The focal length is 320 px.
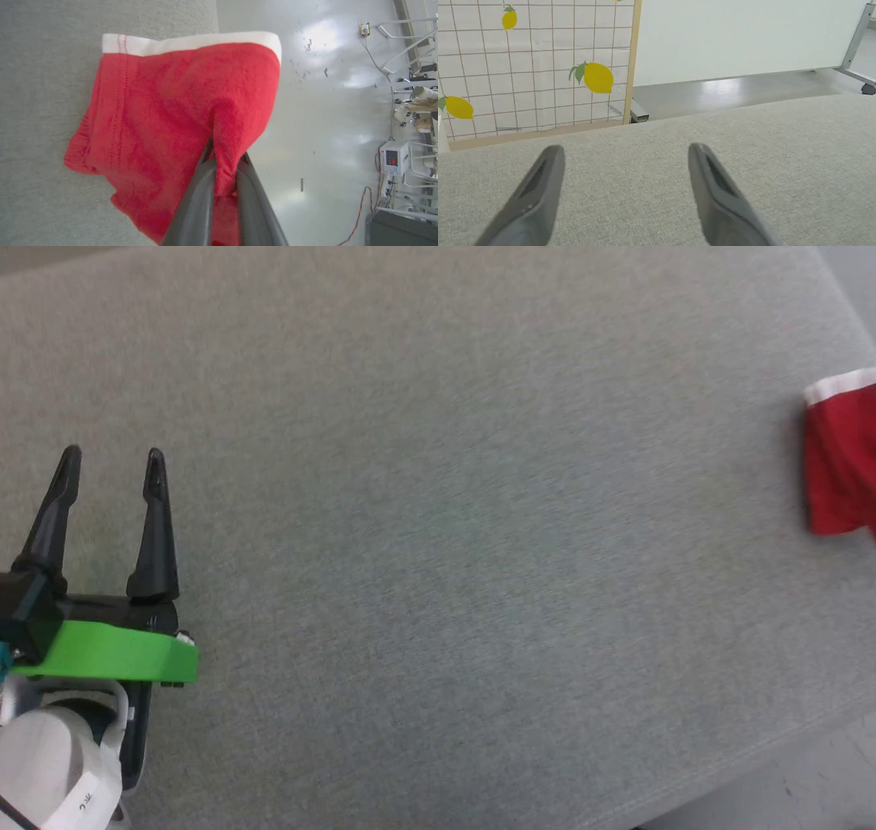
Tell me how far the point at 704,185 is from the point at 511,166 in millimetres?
197

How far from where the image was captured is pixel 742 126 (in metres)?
0.354

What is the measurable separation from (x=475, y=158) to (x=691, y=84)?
1.129 m

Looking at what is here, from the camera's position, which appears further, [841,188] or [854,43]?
[854,43]

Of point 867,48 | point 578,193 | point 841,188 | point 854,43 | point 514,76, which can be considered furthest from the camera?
point 867,48

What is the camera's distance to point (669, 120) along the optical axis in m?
0.352

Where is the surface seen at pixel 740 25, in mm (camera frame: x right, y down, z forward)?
(292, -347, 1182)

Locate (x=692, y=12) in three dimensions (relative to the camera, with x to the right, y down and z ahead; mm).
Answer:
(110, -360, 1051)

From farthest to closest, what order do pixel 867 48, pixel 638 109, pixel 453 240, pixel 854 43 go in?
pixel 867 48 → pixel 854 43 → pixel 638 109 → pixel 453 240

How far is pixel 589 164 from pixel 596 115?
0.612m

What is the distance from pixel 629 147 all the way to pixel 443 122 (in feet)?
1.942

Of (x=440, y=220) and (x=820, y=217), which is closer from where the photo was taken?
(x=440, y=220)

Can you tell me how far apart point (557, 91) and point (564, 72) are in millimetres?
51

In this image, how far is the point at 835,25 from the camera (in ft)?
4.713

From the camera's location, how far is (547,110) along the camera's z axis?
0.773 m

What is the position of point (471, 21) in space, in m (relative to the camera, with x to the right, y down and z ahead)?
(-0.371, -0.206, 0.596)

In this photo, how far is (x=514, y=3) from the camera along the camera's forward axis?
62.1 centimetres

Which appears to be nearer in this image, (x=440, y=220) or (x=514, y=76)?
(x=440, y=220)

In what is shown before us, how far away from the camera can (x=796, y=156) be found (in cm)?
30.9

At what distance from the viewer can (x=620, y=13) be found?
0.744 m

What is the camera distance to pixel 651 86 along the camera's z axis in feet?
3.702

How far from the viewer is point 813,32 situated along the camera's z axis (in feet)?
4.560

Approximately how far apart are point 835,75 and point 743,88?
597 millimetres
